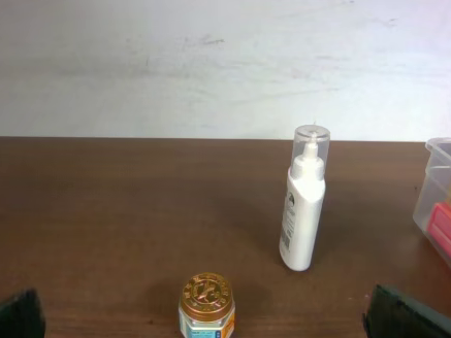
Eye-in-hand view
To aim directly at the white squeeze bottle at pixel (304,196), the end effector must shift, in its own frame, down.
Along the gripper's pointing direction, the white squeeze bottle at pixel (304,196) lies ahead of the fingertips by 19.1 centimeters.
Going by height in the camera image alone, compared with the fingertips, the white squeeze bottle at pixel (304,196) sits higher.
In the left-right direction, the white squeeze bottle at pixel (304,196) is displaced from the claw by 8.3 centimeters right.
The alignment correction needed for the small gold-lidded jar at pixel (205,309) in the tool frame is 0.3 centimeters left and 11.8 centimeters down.
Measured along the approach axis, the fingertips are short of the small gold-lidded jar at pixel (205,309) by 11.1 centimeters.
